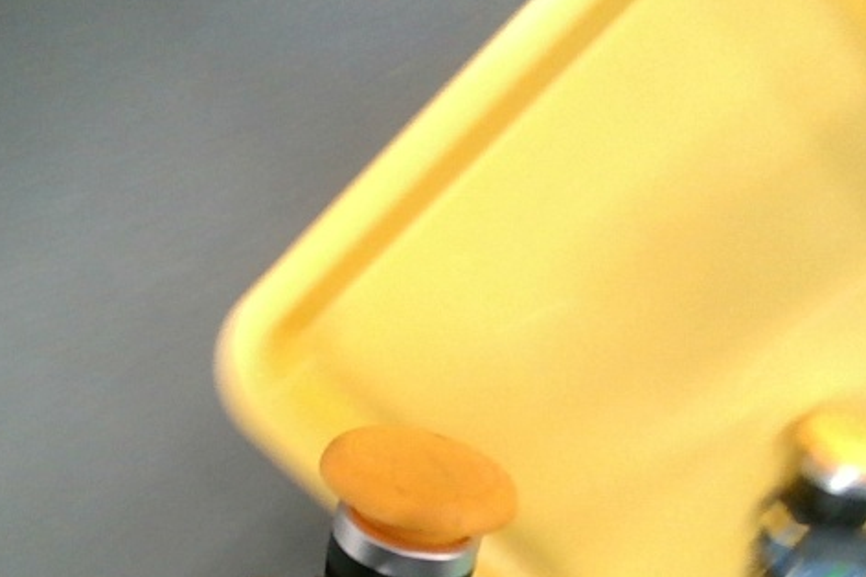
direction to move the orange-yellow button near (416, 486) to reach the yellow tray near (677, 221), left or right: right
the orange-yellow button is the destination; in depth from the camera, the yellow tray near (677, 221) goes closer
The vertical direction in the picture that takes the orange-yellow button to the yellow tray near (677, 221) is up.
